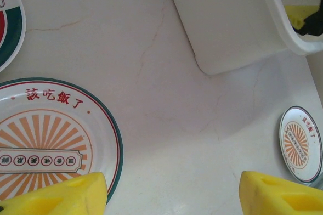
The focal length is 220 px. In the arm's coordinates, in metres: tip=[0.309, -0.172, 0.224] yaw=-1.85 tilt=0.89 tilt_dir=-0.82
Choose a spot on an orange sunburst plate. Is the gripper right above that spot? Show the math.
Orange sunburst plate: pixel (43, 146)
Spot straight below the gripper: (82, 171)
Error right in the image ~ -0.047 m
Error up in the image ~ 0.028 m
Image right, in the arm's axes = (cos(yaw), sin(yaw)) = (cos(-1.85), sin(-1.85)) = (-0.276, -0.961)
Image up, in the arm's axes = (-sin(yaw), cos(yaw)) = (0.961, -0.276)
Move = error right * image right + error up * image up = -0.047 * (-0.276, -0.961) + 0.028 * (0.961, -0.276) = (0.040, 0.037) m
New position = tip + move = (0.309, -0.172) + (0.040, 0.037) = (0.349, -0.135) m
Distance to move = sqrt(0.040**2 + 0.037**2) = 0.054 m
Lined up (within 0.02 m)? 0.054 >= 0.02, so no
